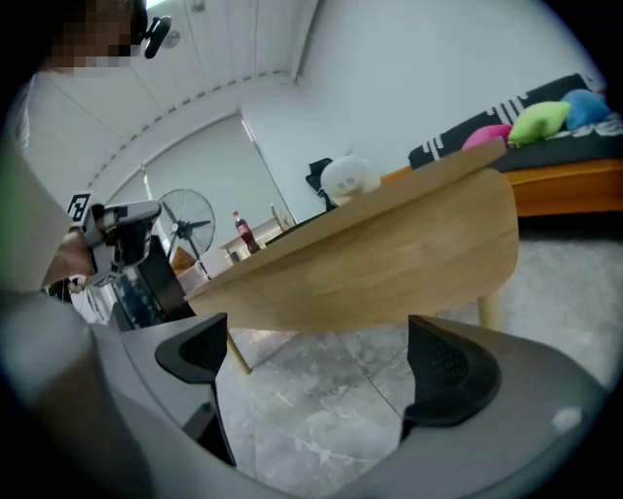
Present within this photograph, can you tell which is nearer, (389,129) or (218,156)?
(389,129)

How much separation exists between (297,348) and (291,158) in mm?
1952

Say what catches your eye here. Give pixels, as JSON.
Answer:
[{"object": "tabletop", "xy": [389, 264]}]

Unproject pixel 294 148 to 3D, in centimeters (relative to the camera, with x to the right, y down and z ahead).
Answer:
(-25.9, -129.8, 169.8)

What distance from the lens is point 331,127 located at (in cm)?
178.7

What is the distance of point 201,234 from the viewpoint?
1.224 m

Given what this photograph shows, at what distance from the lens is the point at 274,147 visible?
5.399ft

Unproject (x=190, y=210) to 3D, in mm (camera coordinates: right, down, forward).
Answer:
(-1207, -376, 1168)

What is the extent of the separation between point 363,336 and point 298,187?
5.527 ft

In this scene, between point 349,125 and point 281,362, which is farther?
point 349,125

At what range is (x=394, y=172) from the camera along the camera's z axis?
3.507ft

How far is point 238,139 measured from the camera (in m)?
1.691

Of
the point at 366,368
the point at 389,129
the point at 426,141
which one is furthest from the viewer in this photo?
the point at 389,129

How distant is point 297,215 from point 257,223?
1.705ft

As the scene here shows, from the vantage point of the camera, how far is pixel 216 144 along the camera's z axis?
1.618 metres

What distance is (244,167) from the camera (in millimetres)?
1732

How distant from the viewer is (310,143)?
173.8 centimetres

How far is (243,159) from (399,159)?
1.914 metres
